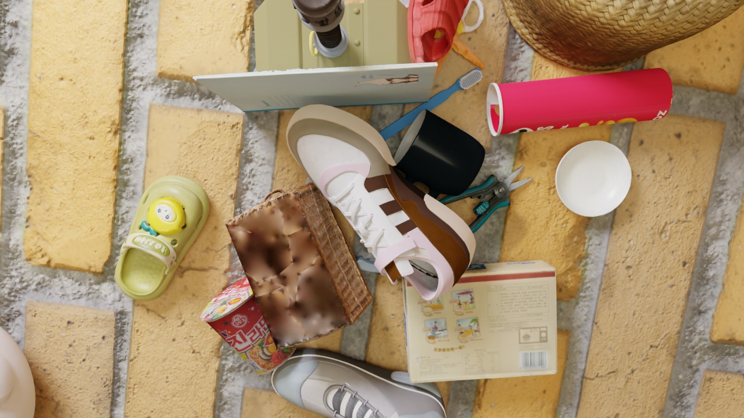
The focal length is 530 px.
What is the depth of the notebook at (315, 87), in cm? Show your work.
Opposite edges: (195, 80), (435, 68)
Real span across the line of sight: about 28.6 cm
Span in the image = sqrt((435 - 195)^2 + (80 - 68)^2) = 240 px
Depth = focal length * real span / span in the image = 530 * 28.6 / 240 = 63.2 cm
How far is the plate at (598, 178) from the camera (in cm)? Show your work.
Opposite edges: (554, 178), (631, 178)
Real span across the line of sight: about 10.6 cm
Span in the image = 631 - 554 = 77 px
Depth = focal length * real span / span in the image = 530 * 10.6 / 77 = 73.0 cm
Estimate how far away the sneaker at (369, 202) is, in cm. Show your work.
Opposite edges: (293, 113), (456, 282)
Real span across the line of sight: about 28.6 cm
Span in the image = sqrt((456 - 293)^2 + (282 - 113)^2) = 235 px
Depth = focal length * real span / span in the image = 530 * 28.6 / 235 = 64.5 cm
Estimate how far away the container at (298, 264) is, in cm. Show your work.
Opposite edges: (271, 192), (332, 332)
Real span across the line of sight: about 19.8 cm
Span in the image = sqrt((332 - 271)^2 + (332 - 192)^2) = 153 px
Depth = focal length * real span / span in the image = 530 * 19.8 / 153 = 68.6 cm
